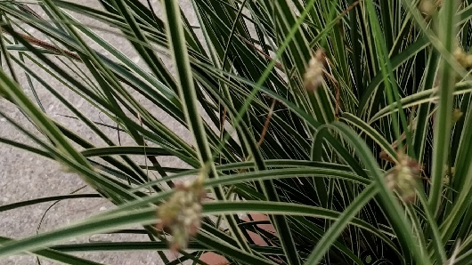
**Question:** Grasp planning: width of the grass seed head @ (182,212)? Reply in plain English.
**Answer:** About 1.3cm, judging by the image.

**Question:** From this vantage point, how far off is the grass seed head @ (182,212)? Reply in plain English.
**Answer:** The depth is 32.3cm.

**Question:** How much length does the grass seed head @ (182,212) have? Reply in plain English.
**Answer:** That's around 2.4cm.

